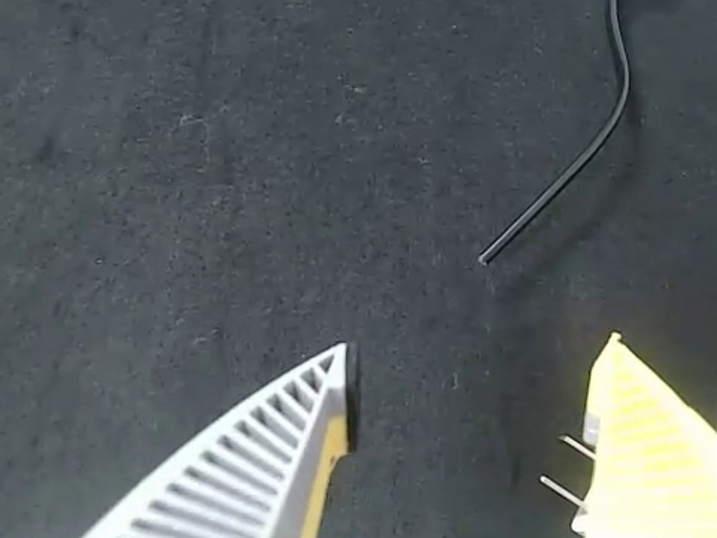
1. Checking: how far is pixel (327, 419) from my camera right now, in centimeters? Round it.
Around 11 cm.
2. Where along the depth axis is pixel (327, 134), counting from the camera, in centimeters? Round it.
Somewhere near 23 cm.
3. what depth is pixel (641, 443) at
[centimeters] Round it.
The depth is 10 cm.
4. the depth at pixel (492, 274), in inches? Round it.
Roughly 8 in from the viewpoint.
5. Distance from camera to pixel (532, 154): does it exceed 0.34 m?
No.
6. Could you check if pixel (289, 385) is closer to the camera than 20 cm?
Yes.
